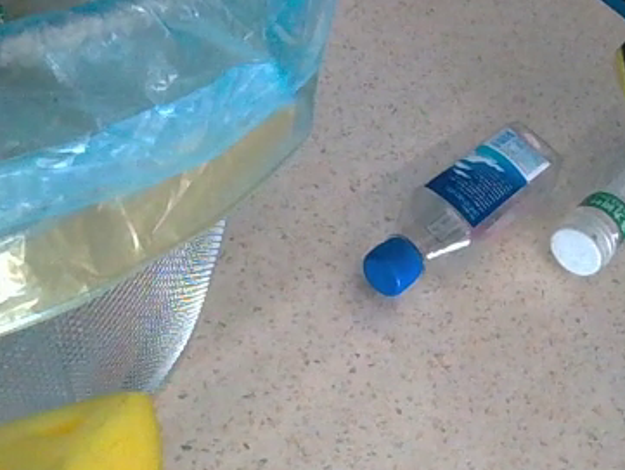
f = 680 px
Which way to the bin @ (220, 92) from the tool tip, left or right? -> Left
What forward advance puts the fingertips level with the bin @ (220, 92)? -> 6.2 cm
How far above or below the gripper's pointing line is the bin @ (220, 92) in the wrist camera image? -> 2.8 cm up
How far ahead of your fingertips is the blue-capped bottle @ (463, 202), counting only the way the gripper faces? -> 29.3 cm
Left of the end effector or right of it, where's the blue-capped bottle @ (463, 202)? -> Right
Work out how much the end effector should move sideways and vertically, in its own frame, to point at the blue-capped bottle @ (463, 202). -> 3.0 cm right; 12.1 cm down
